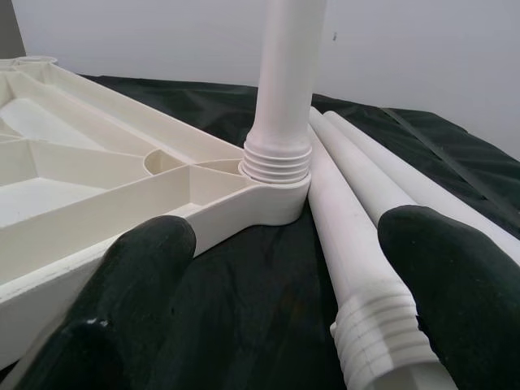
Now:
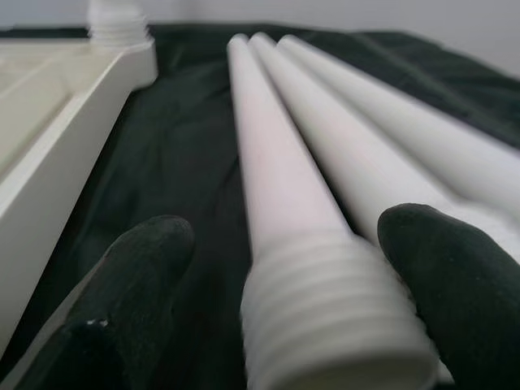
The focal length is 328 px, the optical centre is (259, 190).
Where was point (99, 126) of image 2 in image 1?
hidden
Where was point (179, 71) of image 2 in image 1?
[231, 129]
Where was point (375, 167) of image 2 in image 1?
hidden
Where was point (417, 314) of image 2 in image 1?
on the gripper
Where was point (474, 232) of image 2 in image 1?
on the gripper
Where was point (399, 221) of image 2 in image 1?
on the gripper
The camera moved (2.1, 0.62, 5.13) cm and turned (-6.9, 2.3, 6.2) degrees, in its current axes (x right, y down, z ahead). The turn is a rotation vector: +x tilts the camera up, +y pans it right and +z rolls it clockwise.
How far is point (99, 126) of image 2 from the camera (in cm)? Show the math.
Same point in image 1: hidden, so can't triangulate
Depth by eye ≈ 21.5 cm
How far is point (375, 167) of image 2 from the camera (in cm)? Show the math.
Same point in image 1: hidden, so can't triangulate
Depth by eye ≈ 13.8 cm
